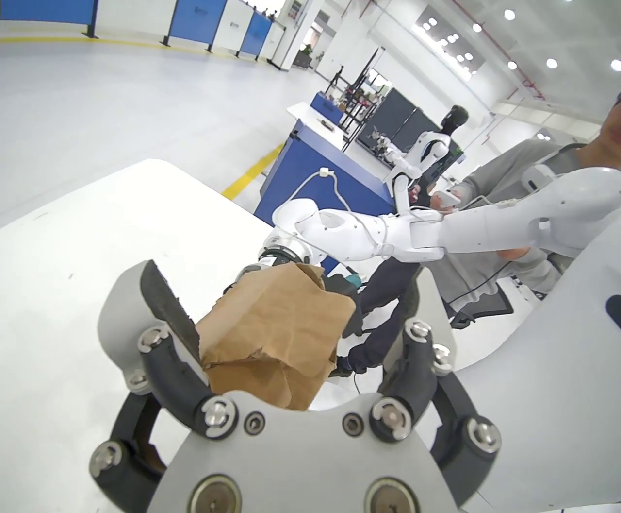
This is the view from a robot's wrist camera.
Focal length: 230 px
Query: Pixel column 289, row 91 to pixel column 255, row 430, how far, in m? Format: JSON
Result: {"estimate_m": 6.85}
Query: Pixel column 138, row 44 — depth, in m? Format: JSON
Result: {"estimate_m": 2.67}
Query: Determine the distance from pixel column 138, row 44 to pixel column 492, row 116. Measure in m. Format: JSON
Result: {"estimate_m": 7.87}
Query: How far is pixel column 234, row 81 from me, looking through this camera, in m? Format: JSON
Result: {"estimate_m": 3.75}
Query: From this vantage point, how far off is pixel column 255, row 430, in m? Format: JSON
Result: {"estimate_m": 0.06}
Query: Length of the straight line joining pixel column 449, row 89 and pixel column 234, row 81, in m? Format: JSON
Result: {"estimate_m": 5.53}
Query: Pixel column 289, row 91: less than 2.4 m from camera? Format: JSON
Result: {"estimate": false}
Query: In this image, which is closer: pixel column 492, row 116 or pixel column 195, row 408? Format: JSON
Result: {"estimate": "pixel column 195, row 408"}
